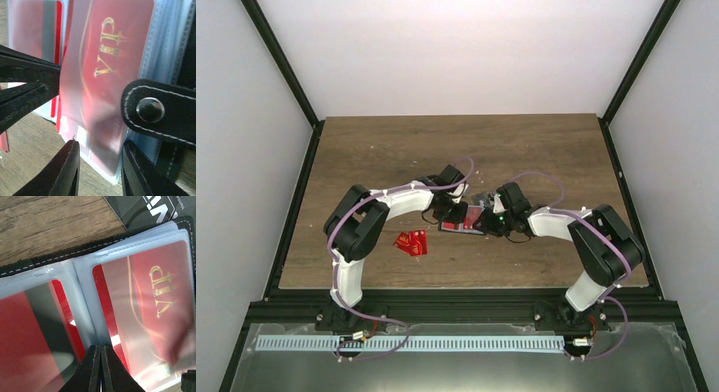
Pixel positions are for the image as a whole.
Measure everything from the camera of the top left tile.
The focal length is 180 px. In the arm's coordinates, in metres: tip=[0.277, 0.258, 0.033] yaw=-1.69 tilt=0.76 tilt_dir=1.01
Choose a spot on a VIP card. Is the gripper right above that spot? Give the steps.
VIP card: at (107, 67)
Spot straight below the gripper: (101, 149)
Offset right in the picture ≈ 0.004 m
Offset up in the picture ≈ 0.044 m
Picture right, in the arm's axes = (cos(yaw), sin(yaw)) = (cos(-1.69), sin(-1.69)) = (-0.119, -0.993)
Picture up, in the arm's axes = (-sin(yaw), cos(yaw)) = (0.993, -0.119)
Move = offset right · picture right + offset up · picture up = 0.004 · (-0.119, -0.993) + 0.044 · (0.993, -0.119) = (0.043, -0.009) m
Goal = tip + move = (0.277, 0.258) + (0.043, -0.009) = (0.320, 0.249) m
Length of the move = √(0.043² + (-0.009)²) = 0.044 m
Lined up (within 0.02 m)? 0.044 ≥ 0.02, so no
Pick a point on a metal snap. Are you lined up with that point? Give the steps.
Metal snap: at (150, 108)
Spot straight below the gripper: (101, 149)
Offset right in the picture ≈ 0.031 m
Offset up in the picture ≈ 0.030 m
Picture right, in the arm's axes = (cos(yaw), sin(yaw)) = (cos(-1.69), sin(-1.69)) = (-0.119, -0.993)
Picture up, in the arm's axes = (-sin(yaw), cos(yaw)) = (0.993, -0.119)
Move = offset right · picture right + offset up · picture up = 0.031 · (-0.119, -0.993) + 0.030 · (0.993, -0.119) = (0.026, -0.034) m
Goal = tip + move = (0.277, 0.258) + (0.026, -0.034) = (0.303, 0.224) m
Length of the move = √(0.026² + (-0.034)²) = 0.043 m
Lined up (within 0.02 m)? 0.043 ≥ 0.02, so no
